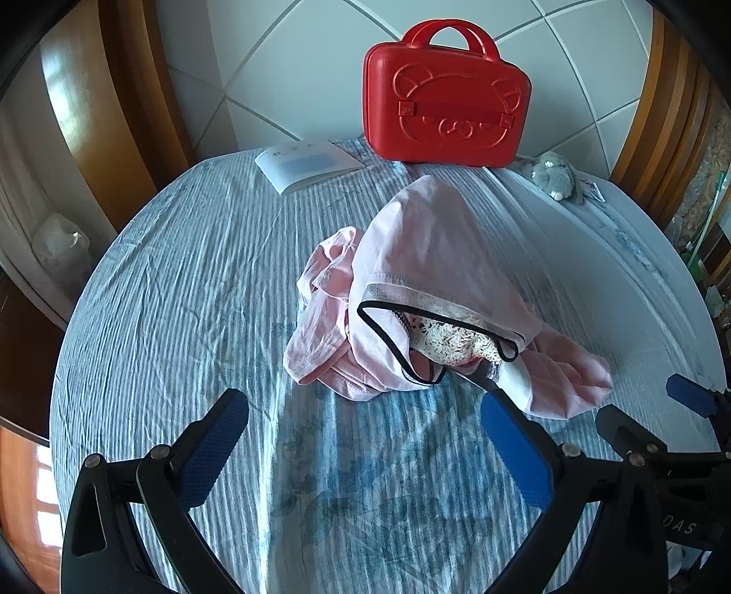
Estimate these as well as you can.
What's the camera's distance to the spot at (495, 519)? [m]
From where the picture was taken, the spot at (495, 519) is about 0.189 meters away.
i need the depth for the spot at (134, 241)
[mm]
Looking through the camera, the spot at (134, 241) is about 409 millimeters away.
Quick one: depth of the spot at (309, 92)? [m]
The camera is separated from the spot at (309, 92) by 0.604 meters.
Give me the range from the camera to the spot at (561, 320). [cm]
From where the picture was taken, the spot at (561, 320) is about 30.0 centimeters away.
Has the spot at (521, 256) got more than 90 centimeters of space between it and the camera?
no
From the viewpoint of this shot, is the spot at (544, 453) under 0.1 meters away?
yes
